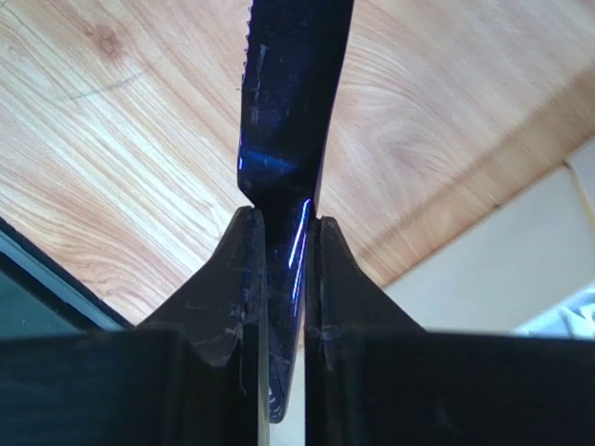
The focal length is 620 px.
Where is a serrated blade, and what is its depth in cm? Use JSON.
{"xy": [299, 26], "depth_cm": 11.7}
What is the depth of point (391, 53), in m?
0.233
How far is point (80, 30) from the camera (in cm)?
25.0
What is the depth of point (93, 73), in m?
0.259
